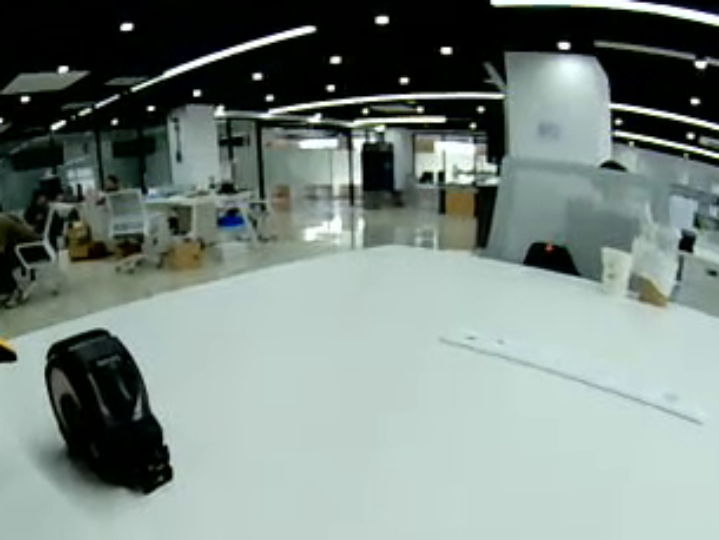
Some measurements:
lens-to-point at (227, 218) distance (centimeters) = 502
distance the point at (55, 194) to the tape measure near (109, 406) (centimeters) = 547
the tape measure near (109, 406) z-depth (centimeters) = 25
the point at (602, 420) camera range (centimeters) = 37
